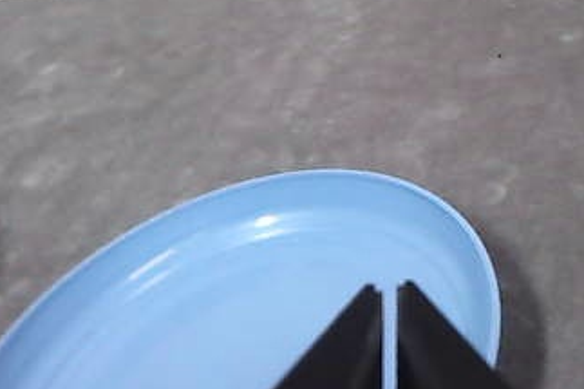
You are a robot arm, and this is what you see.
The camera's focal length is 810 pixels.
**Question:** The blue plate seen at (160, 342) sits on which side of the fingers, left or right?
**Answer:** left

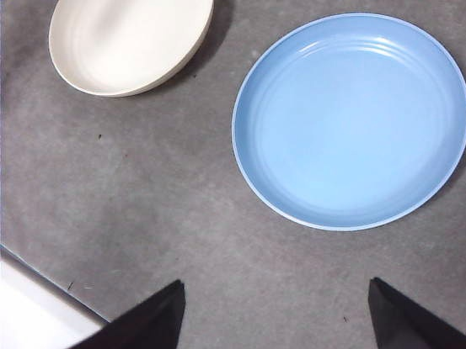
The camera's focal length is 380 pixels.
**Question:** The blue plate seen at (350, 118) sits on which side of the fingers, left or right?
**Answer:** right

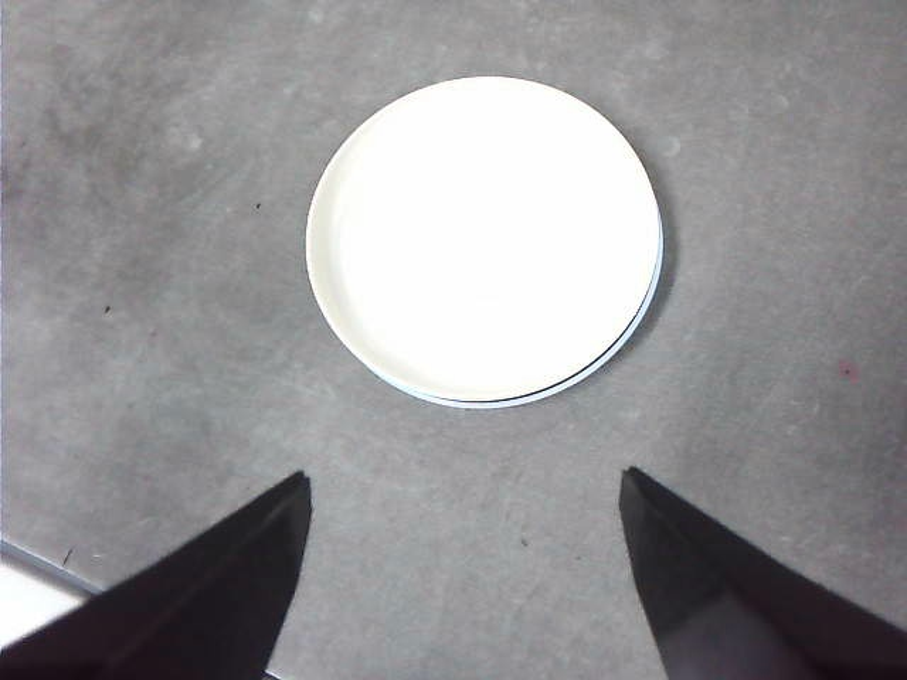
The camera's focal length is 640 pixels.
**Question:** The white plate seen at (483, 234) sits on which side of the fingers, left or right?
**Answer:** right

